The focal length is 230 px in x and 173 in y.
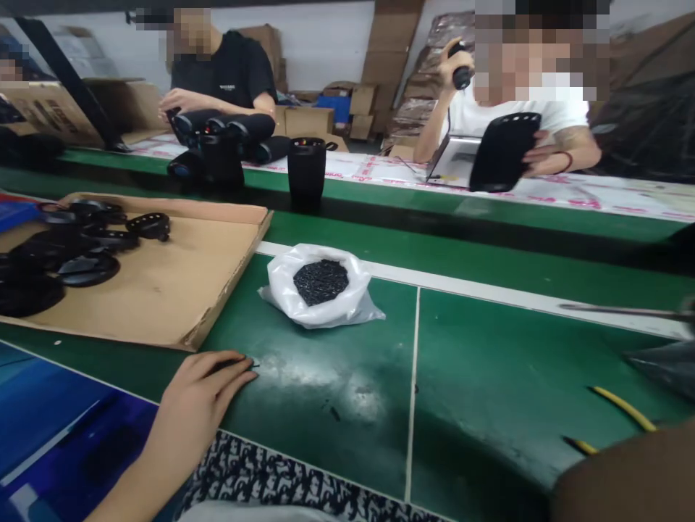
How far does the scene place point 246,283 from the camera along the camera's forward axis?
0.35m

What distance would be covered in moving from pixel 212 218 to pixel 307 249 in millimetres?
242

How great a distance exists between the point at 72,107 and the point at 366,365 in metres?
1.32

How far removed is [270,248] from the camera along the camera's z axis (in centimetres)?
41.9

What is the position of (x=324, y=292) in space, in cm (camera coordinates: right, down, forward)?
(-3.1, 5.3, 29.1)

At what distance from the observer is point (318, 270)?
0.32m

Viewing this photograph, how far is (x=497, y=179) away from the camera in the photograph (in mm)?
518

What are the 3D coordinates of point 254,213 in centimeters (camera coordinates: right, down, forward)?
(-17.8, -12.0, 40.3)

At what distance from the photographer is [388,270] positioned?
409 millimetres

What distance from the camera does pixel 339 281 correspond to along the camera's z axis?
0.31 meters

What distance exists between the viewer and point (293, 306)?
9.63 inches

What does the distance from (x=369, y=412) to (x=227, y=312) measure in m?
0.24

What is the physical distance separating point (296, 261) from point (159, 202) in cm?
37.1

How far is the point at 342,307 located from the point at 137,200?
20.21 inches

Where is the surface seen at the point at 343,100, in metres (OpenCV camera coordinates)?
(-0.059, -2.549, 2.736)

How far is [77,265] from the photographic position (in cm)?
29.2

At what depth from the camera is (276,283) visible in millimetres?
263

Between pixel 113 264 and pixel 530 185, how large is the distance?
1086mm
